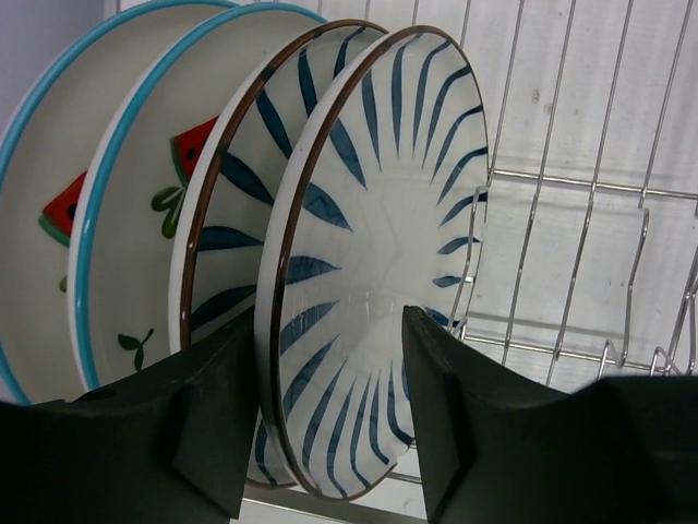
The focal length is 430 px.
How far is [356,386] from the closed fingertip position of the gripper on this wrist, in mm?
46

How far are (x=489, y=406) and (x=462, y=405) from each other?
11 millimetres

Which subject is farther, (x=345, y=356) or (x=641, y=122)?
(x=641, y=122)

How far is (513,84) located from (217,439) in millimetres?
271

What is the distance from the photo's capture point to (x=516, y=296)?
0.957 feet

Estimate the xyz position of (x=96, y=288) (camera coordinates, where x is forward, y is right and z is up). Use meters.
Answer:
(0.122, -0.074, -0.006)

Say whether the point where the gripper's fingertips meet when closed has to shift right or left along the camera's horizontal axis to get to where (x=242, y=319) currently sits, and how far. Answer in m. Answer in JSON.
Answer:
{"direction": "left", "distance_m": 0.027}

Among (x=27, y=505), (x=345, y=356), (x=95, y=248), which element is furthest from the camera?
(x=345, y=356)

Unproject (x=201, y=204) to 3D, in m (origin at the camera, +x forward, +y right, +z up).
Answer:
(0.111, -0.039, 0.016)

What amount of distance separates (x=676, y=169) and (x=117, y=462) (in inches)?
12.89

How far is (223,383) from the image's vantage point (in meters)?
0.094

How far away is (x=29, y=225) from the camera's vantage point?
0.417 feet

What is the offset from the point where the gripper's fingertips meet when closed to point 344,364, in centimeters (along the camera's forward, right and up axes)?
(1.8, 0.3, -2.1)

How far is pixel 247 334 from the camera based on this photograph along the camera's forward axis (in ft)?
0.381

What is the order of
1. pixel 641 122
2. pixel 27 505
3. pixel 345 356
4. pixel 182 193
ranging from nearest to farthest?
pixel 27 505 < pixel 182 193 < pixel 345 356 < pixel 641 122

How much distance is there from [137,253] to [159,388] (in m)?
0.067

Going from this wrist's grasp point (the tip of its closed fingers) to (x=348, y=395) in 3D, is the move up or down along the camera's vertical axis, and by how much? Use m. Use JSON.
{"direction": "down", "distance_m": 0.036}

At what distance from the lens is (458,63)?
7.34 inches

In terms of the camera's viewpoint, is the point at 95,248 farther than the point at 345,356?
No

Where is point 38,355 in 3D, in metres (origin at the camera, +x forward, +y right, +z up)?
(0.131, -0.098, -0.027)

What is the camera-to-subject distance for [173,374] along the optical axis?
86 mm

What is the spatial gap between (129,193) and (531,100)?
247 millimetres

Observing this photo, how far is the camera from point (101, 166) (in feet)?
0.382

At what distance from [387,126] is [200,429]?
0.396ft

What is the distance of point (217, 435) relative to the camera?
0.090 metres

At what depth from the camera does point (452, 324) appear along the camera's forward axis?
276 mm

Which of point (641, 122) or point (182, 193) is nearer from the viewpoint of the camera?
point (182, 193)
